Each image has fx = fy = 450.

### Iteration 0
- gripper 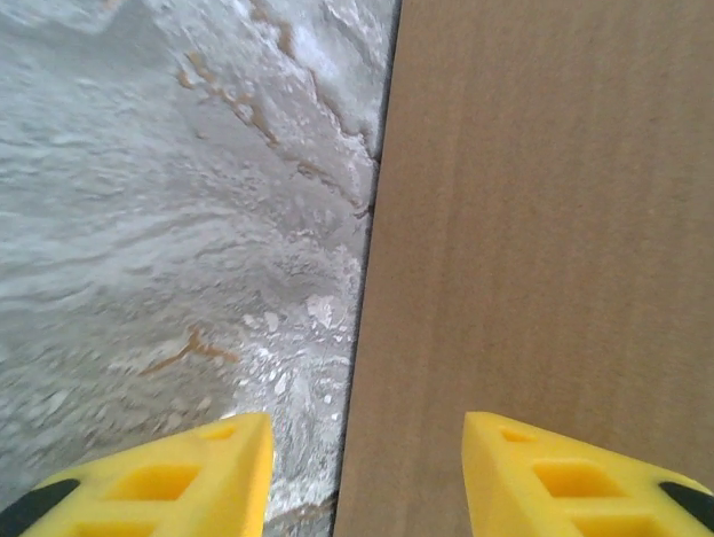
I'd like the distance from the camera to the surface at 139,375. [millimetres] 85 millimeters.
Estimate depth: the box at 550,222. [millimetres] 92 millimeters.

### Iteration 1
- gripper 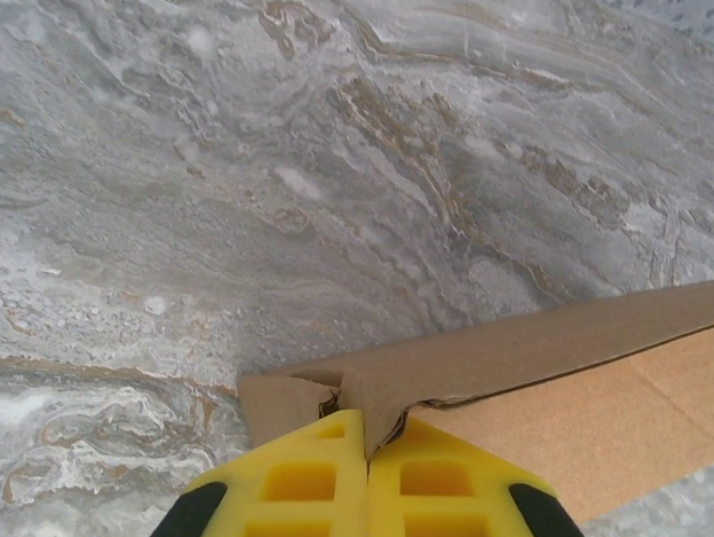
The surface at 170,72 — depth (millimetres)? 277 millimeters.
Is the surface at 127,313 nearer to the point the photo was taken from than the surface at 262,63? Yes.

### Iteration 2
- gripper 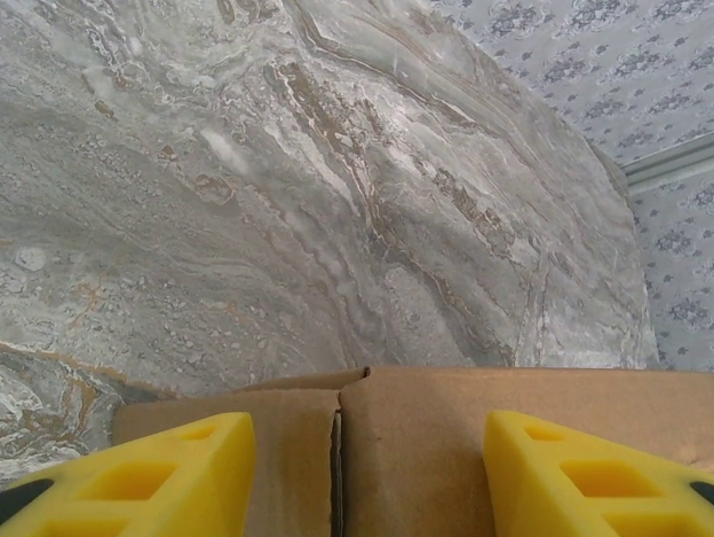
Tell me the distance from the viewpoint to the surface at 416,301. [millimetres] 338 millimeters.

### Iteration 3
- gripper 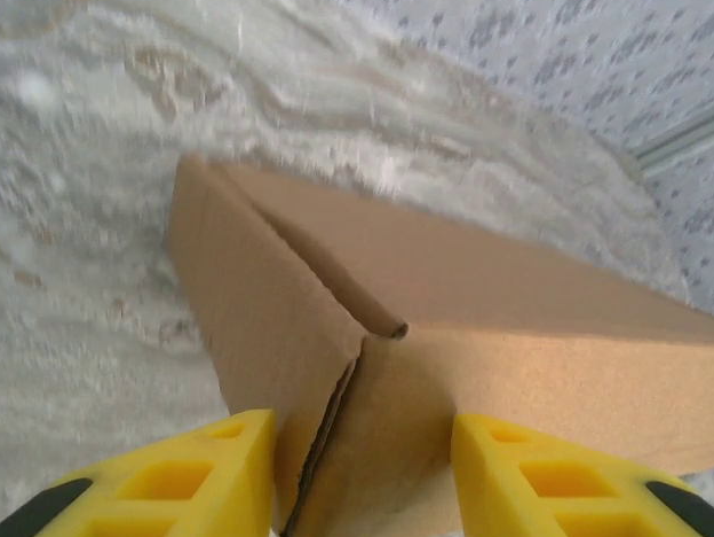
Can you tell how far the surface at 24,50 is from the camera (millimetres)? 209 millimeters.

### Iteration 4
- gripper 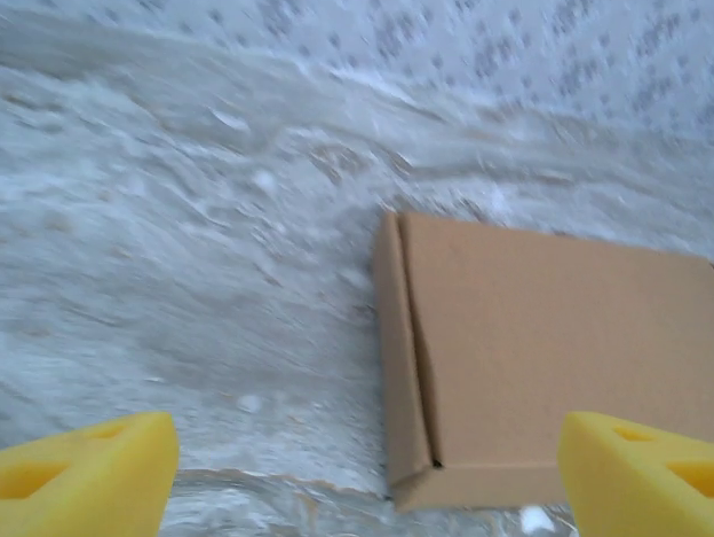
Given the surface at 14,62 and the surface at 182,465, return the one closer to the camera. The surface at 182,465.
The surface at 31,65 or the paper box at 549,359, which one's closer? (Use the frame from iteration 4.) The paper box at 549,359.
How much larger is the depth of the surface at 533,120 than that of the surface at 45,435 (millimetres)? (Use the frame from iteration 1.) 166 millimeters.
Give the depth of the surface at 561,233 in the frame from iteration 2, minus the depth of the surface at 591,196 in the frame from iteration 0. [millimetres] 439 millimeters.
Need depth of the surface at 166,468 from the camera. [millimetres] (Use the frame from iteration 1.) 231 millimeters.
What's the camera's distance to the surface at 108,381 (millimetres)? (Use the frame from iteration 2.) 198 millimeters.
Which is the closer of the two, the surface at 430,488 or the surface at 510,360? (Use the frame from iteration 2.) The surface at 430,488.
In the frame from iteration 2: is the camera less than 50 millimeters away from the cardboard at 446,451 No.
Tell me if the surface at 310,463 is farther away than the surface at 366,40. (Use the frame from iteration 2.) No.
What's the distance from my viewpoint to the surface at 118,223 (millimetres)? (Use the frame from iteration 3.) 206 millimeters.
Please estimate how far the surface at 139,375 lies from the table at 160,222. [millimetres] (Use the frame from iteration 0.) 29 millimeters.
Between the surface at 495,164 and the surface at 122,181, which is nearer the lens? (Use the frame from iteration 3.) The surface at 122,181.
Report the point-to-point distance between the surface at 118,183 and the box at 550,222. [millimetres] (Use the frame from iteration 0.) 83 millimeters.
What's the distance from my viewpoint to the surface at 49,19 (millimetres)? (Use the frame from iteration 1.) 259 millimeters.
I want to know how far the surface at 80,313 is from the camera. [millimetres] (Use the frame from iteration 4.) 255 millimeters.
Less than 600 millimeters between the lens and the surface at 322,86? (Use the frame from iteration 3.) Yes.
